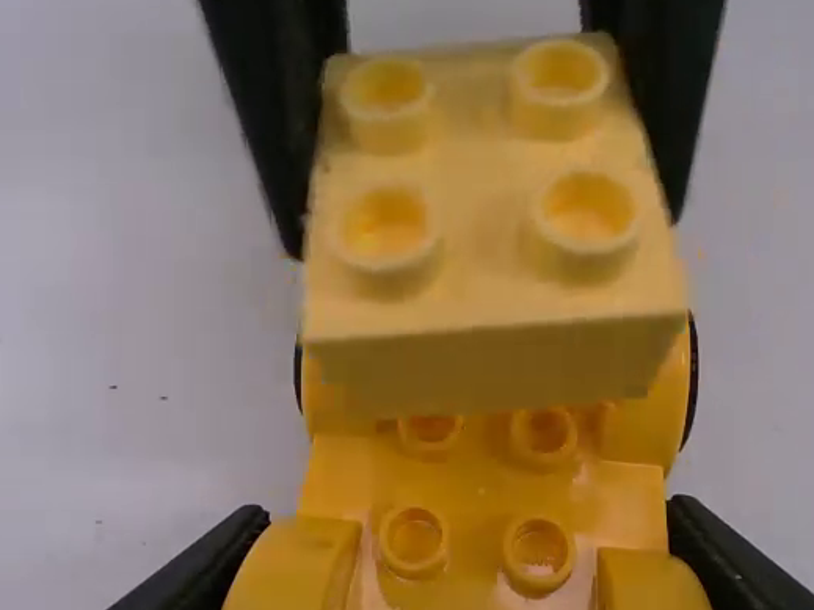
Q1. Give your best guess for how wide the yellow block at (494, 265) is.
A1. 3.1 cm

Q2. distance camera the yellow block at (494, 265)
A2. About 5.2 cm.

